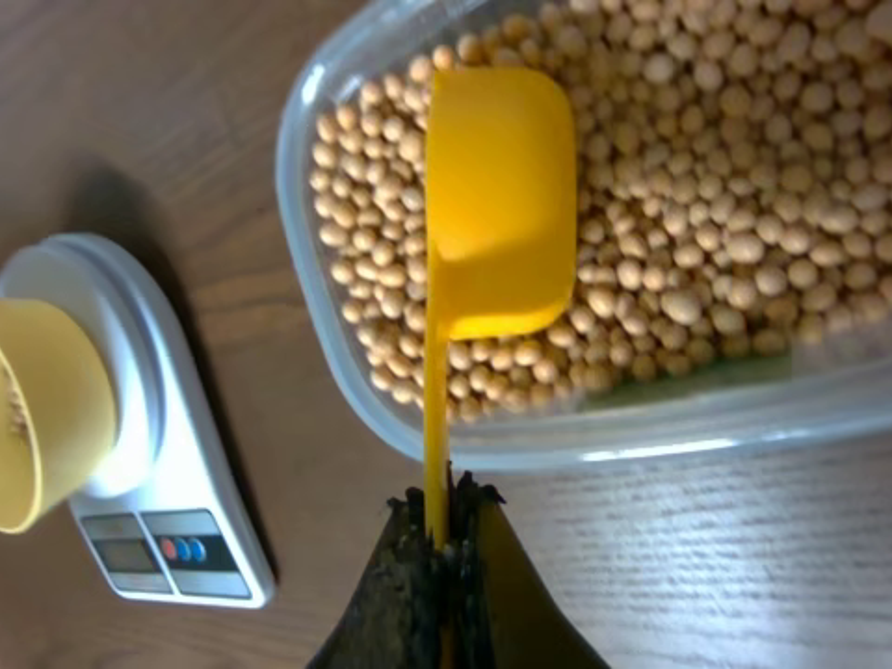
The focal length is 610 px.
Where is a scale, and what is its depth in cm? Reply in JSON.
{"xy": [160, 517], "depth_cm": 33.1}
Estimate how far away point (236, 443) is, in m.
0.317
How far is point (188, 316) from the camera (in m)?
0.315
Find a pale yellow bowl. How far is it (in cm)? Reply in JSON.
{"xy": [19, 326], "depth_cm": 26.9}
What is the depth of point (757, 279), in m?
0.137
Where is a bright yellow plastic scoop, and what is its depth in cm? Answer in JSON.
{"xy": [498, 123], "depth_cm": 12.4}
